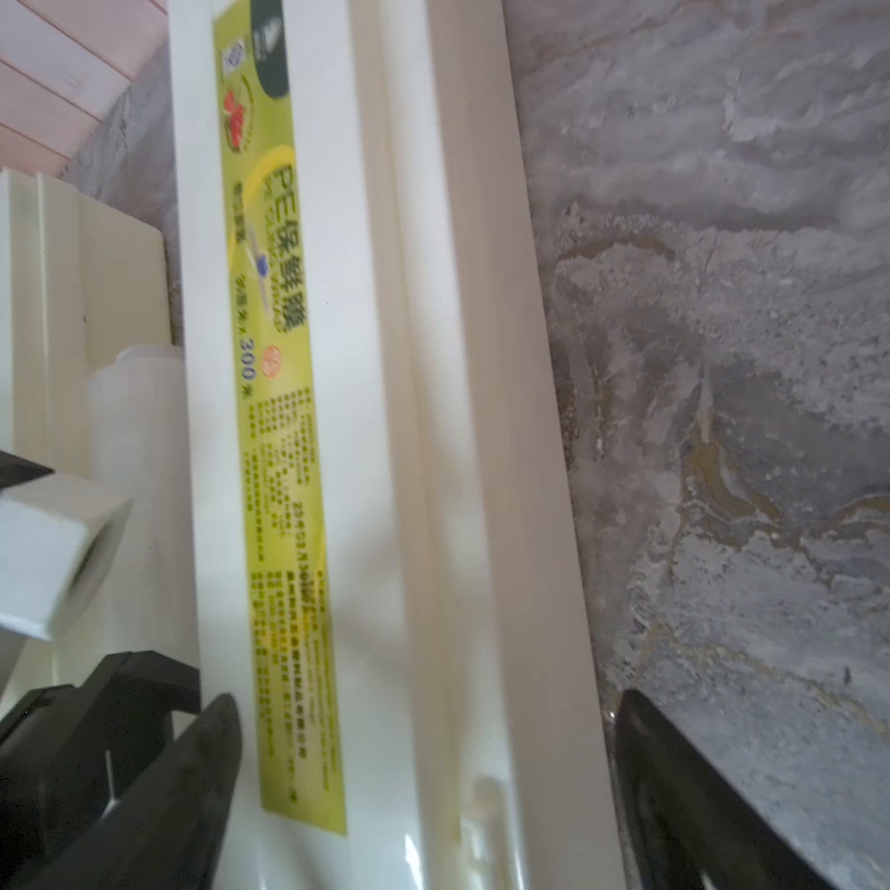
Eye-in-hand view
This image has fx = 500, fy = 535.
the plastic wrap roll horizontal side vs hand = Left
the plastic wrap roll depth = 23.9 cm
